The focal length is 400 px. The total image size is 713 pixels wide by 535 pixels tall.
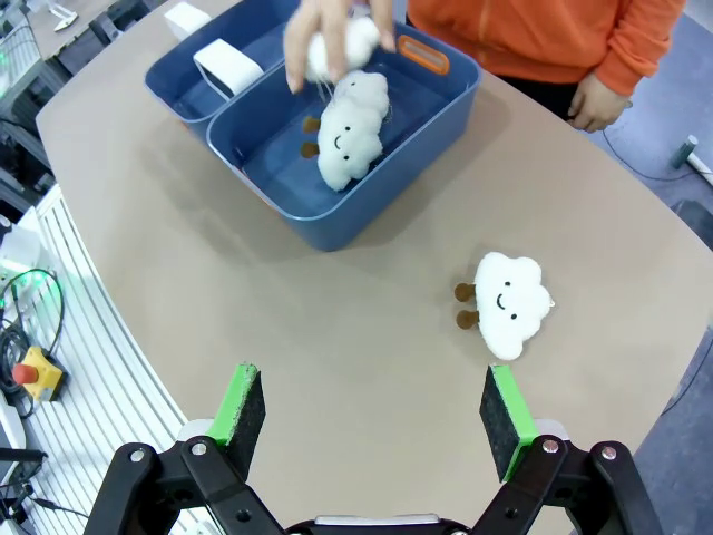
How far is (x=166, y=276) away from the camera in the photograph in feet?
1.553

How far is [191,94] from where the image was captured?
22.26 inches

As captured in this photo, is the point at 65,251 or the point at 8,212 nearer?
the point at 65,251

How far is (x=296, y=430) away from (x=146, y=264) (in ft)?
0.954

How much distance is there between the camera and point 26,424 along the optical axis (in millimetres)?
593

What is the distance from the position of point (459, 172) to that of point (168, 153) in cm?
41.5

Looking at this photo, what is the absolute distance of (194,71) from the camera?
0.550 metres

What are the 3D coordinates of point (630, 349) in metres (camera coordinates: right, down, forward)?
(0.298, 0.081, 0.369)

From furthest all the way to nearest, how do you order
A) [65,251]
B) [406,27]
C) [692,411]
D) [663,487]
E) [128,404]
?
[692,411], [663,487], [65,251], [128,404], [406,27]

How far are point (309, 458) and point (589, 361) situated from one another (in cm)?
30.9

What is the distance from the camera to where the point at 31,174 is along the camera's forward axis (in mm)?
1589

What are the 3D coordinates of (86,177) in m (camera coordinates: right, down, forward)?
(-0.456, -0.164, 0.563)

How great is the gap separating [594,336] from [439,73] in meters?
0.360

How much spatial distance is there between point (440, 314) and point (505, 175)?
190 millimetres

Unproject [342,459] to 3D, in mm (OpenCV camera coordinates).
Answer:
(-15, 184, 377)

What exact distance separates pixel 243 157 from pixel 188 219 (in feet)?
0.351

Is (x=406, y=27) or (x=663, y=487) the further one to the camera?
(x=663, y=487)

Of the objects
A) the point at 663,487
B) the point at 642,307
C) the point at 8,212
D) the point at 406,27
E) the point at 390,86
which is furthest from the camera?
the point at 8,212

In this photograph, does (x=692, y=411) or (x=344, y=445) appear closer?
(x=344, y=445)

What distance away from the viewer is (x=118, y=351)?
0.612 metres

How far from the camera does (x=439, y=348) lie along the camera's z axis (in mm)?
401

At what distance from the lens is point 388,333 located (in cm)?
41.3

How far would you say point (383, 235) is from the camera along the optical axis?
45.0cm
